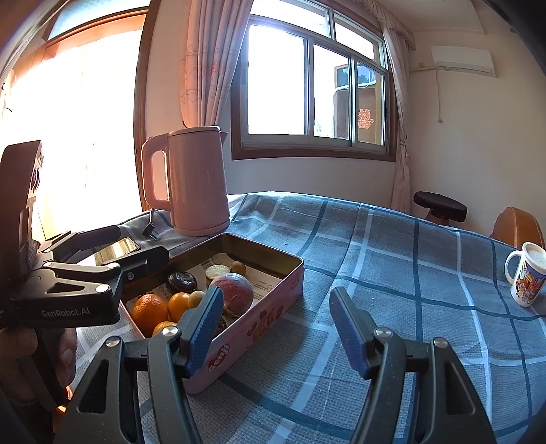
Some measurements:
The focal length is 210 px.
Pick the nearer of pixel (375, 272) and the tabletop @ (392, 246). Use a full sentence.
For pixel (375, 272) versus the tabletop @ (392, 246), closer to the camera is pixel (375, 272).

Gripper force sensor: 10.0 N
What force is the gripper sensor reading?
The gripper force sensor reads 10.0 N.

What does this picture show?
A hand-held gripper is over a table with a checked cloth, where a box of fruit and a pink pitcher stand in a room with large windows.

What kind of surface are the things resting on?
They are resting on a table covered with a blue checked cloth.

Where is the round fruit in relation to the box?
Inside the box.

